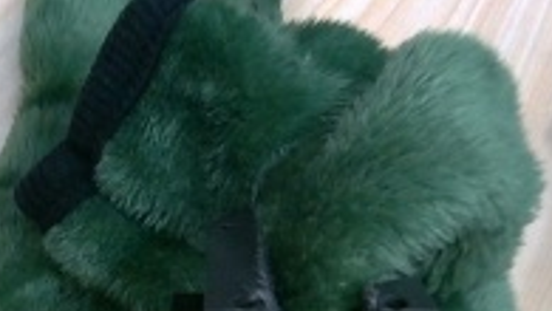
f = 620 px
The estimated depth of point [9, 236] from the camera is 12.6 cm.
Measured from the camera, point [41, 40] sits behind point [94, 151] by 4.0 cm.
distance from point [273, 176] to point [41, 40] is roughly 8.9 cm
